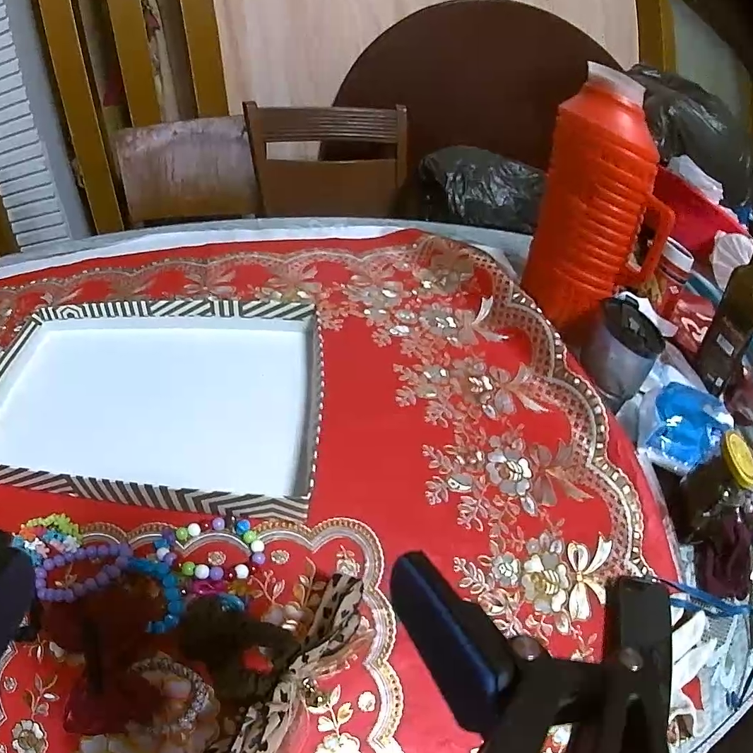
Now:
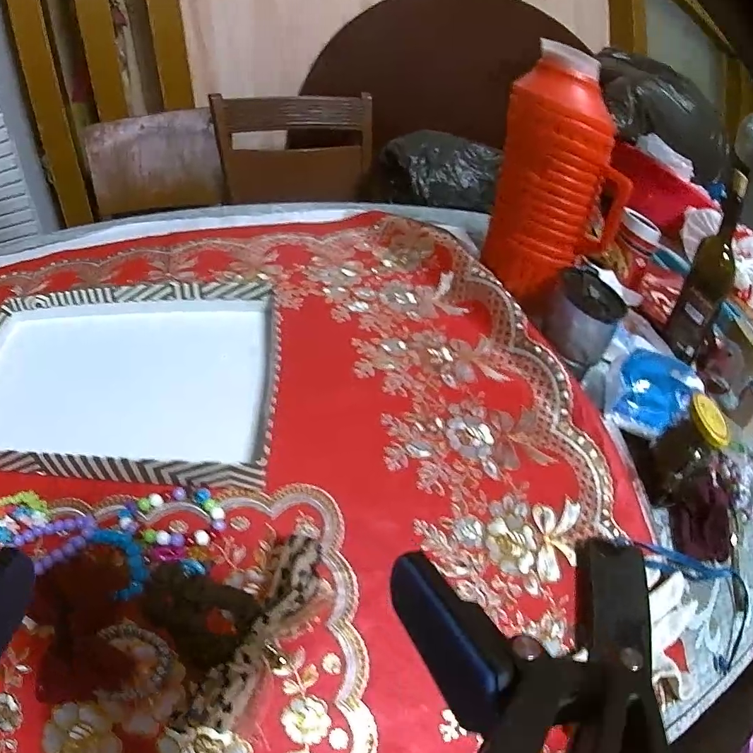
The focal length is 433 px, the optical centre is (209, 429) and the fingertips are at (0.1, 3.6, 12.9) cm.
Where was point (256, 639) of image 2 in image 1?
[294, 678]
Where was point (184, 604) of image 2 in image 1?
[220, 638]
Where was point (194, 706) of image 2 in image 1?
[234, 747]
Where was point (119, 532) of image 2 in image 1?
[155, 563]
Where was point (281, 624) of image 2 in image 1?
[319, 663]
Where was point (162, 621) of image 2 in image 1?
[197, 656]
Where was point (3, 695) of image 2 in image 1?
[29, 722]
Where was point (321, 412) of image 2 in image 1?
[363, 441]
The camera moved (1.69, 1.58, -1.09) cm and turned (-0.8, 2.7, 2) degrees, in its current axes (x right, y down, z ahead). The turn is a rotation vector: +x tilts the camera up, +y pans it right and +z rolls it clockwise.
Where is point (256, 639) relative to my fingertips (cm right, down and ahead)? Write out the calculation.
In image 1: (294, 678)
Lens distortion: too large to triangulate
Estimated depth ~ 23.5 cm
Right of the camera ~ 2.8 cm
Down from the camera ~ 12.5 cm
Offset = (right, down, depth) - fingertips = (2.8, 12.5, 23.5) - (0.1, 3.6, 12.9) = (2.7, 8.9, 10.6) cm
Between the fingers? no
